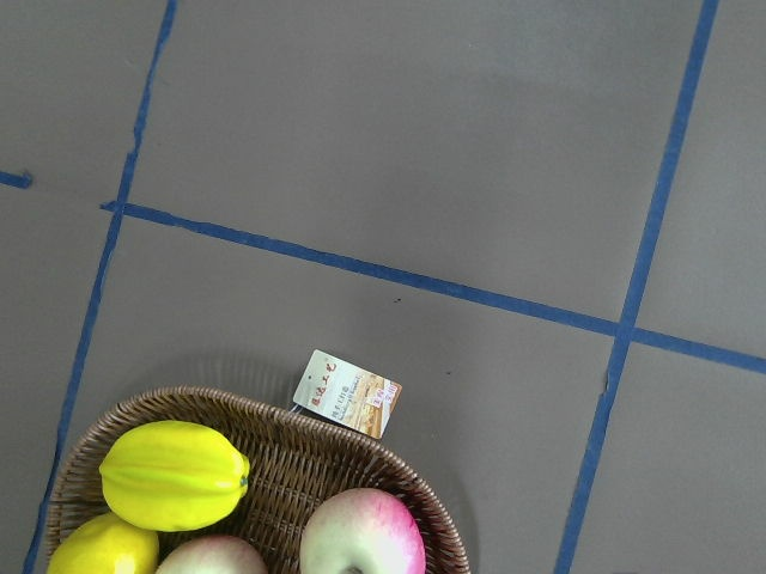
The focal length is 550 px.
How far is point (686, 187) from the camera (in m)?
0.38
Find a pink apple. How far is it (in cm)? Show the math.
Location: (363, 531)
Endpoints: (304, 530), (418, 530)
Apparent size = 418 - 304 = 114 px
True size ≈ 7.2 cm
Depth = focal length × true size / apparent size = 550 × 7.2 / 114 = 34.7 cm
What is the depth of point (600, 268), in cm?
38.6
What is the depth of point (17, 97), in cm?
46.8
